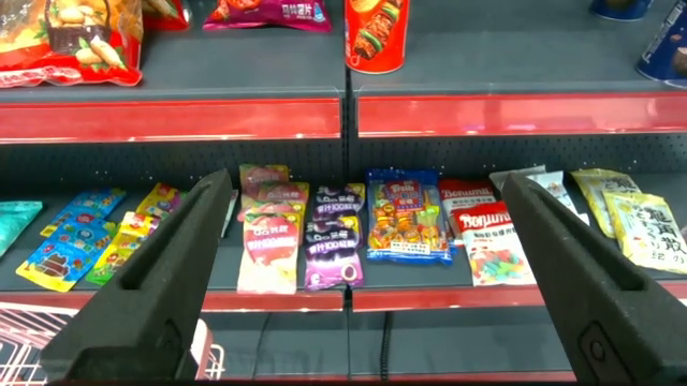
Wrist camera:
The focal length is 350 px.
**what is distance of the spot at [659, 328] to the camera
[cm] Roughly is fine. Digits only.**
7

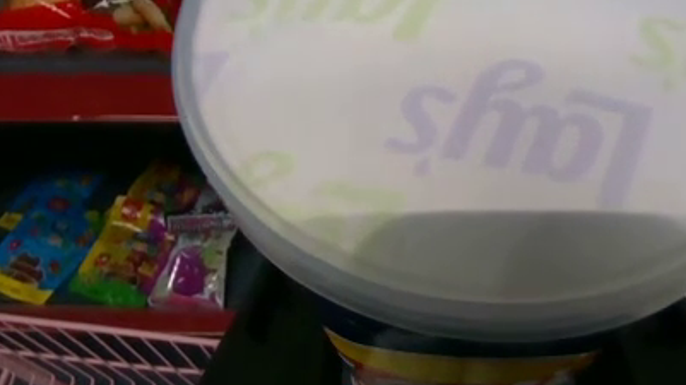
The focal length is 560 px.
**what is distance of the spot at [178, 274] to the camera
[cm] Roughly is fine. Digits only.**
80

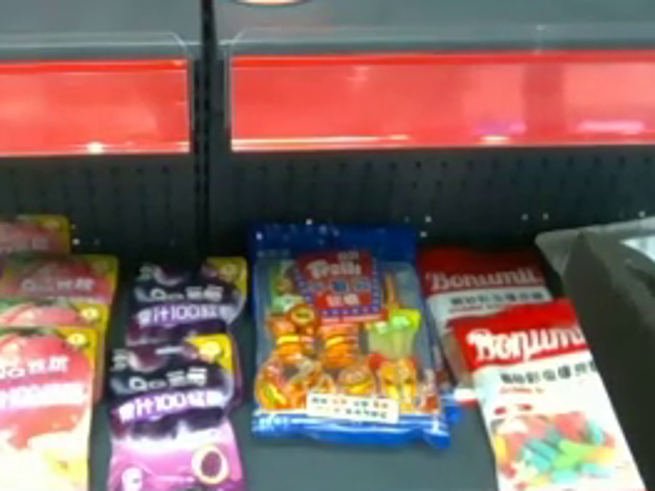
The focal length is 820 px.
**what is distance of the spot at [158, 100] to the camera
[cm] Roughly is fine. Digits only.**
34

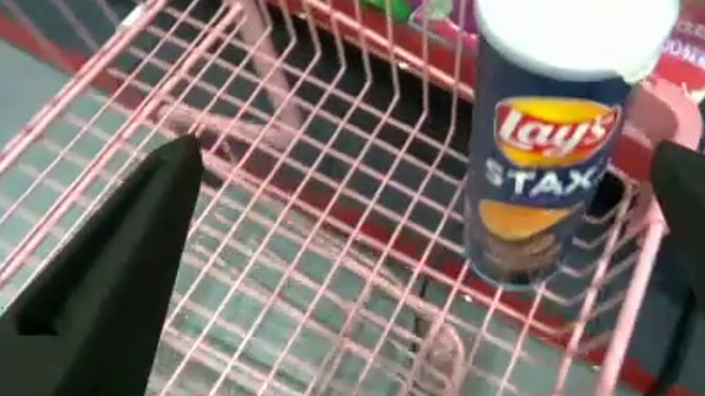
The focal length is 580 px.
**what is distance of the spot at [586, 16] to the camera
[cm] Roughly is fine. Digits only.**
19

